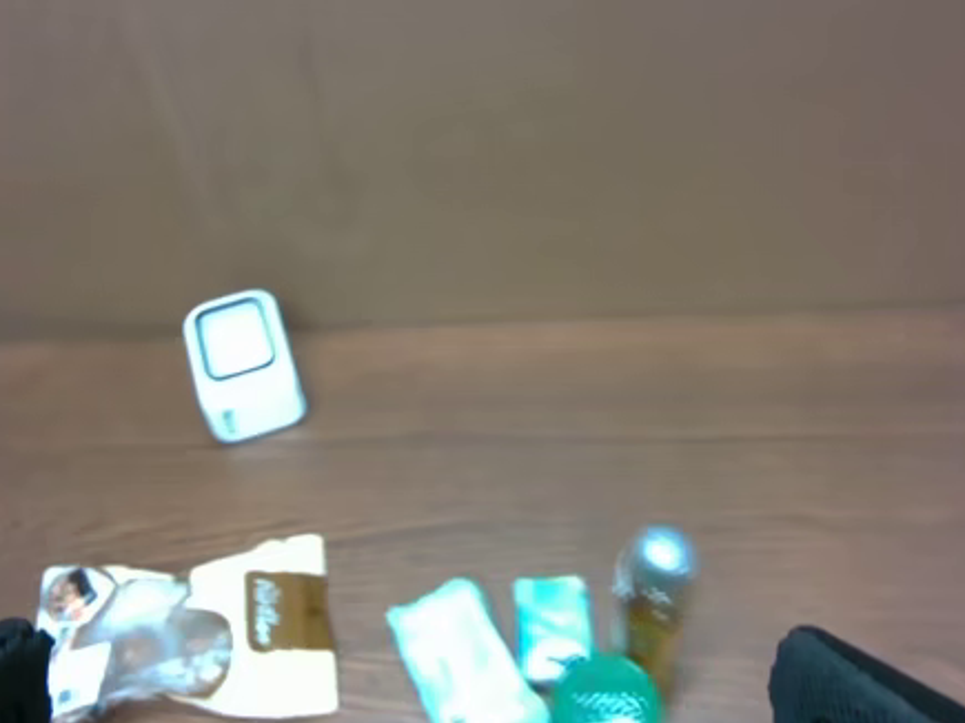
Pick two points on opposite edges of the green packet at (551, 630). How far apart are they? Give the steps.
Actual size ≈ 5.0 cm
Endpoints: (520, 633), (591, 628)
Size in pixels = √((591 − 520)² + (633 − 628)²) = 71 px
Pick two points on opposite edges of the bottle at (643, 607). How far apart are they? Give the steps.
Actual size ≈ 3.6 cm
Endpoints: (620, 603), (683, 616)
Size in pixels = √((683 − 620)² + (616 − 603)²) = 64 px
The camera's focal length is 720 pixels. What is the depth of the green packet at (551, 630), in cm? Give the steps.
Depth = focal length × actual size ÷ size in pixels = 720 × 5.0 ÷ 71 = 50.7 cm
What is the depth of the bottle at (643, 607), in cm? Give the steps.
Depth = focal length × actual size ÷ size in pixels = 720 × 3.6 ÷ 64 = 40.5 cm
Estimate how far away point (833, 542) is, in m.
0.561
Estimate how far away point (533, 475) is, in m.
0.642
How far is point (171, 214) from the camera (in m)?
0.729
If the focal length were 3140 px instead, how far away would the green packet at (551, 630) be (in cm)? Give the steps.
Depth = focal length × actual size ÷ size in pixels = 3140 × 5.0 ÷ 71 = 221.1 cm
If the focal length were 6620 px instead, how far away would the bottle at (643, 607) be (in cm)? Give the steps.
Depth = focal length × actual size ÷ size in pixels = 6620 × 3.6 ÷ 64 = 372.4 cm
